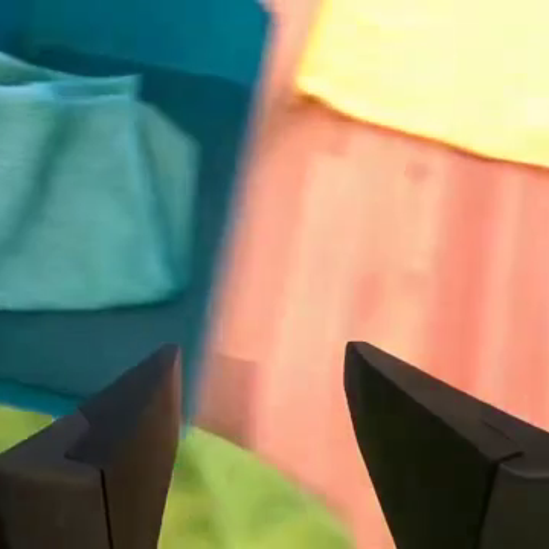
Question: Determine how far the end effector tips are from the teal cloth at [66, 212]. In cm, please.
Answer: 22.6 centimeters

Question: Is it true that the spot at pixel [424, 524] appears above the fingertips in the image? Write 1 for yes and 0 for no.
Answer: 0

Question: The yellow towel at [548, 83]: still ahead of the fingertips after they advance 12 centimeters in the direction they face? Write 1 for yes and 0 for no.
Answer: 1

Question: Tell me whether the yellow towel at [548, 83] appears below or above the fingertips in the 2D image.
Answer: above

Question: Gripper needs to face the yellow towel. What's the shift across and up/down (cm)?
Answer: 22.2 centimeters right and 6.8 centimeters up

